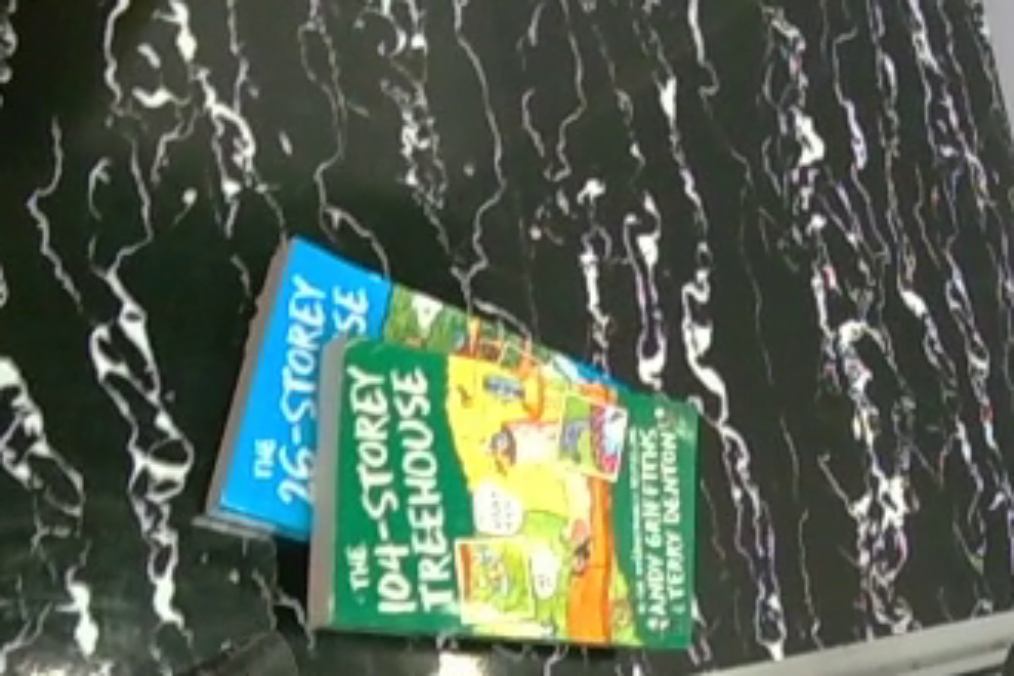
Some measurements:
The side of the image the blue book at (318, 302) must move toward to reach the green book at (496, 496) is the right.
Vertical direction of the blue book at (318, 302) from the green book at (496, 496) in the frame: up
